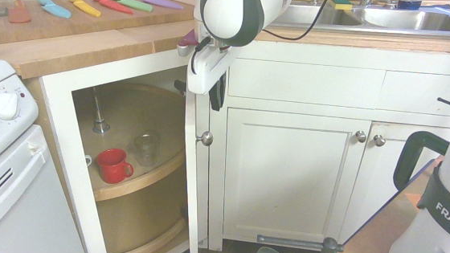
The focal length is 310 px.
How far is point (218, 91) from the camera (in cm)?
67.1
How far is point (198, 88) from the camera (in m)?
0.58
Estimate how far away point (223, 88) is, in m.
0.70
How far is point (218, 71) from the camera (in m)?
0.62
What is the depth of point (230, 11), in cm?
41.9
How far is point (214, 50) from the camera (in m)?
0.58
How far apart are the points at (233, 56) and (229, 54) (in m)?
0.03
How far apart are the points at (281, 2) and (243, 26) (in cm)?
9.9
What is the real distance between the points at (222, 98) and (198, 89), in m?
0.14
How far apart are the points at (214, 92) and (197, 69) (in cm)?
12.3
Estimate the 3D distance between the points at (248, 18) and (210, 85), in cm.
20.3
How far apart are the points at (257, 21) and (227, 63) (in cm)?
23.2
